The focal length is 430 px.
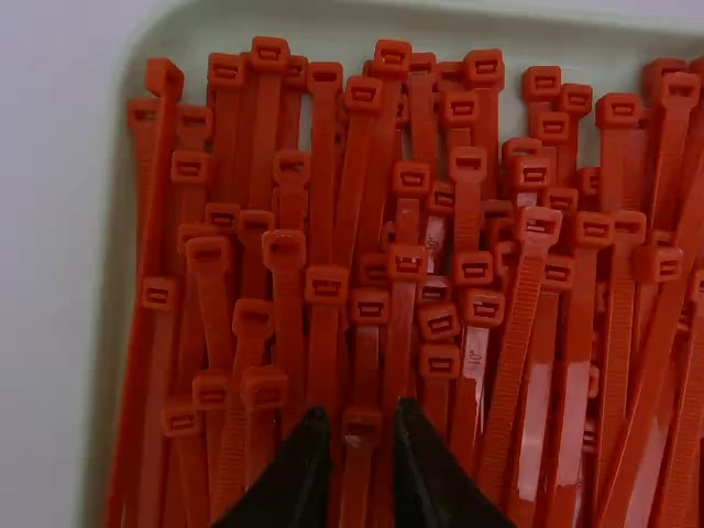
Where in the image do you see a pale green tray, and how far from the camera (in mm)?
(330, 22), 113 mm

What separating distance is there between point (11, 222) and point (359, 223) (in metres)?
0.092

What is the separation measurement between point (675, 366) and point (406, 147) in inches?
3.41

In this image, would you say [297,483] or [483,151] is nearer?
[297,483]

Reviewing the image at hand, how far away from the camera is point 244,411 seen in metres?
0.098

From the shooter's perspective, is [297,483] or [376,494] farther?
[376,494]

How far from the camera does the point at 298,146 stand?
0.114 meters

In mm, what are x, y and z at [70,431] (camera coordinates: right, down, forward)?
(-75, 42, 110)

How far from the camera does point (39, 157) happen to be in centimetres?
11.3

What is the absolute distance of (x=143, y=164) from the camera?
0.107 m

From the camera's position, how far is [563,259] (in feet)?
0.328

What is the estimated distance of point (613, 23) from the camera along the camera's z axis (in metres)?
0.115

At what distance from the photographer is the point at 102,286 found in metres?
0.108

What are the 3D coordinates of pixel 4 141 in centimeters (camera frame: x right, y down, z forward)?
(-9.5, -3.4, 11.3)

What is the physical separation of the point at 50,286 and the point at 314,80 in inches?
3.46

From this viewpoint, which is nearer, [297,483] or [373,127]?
[297,483]

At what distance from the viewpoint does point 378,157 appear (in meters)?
0.109

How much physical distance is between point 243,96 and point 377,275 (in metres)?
0.058
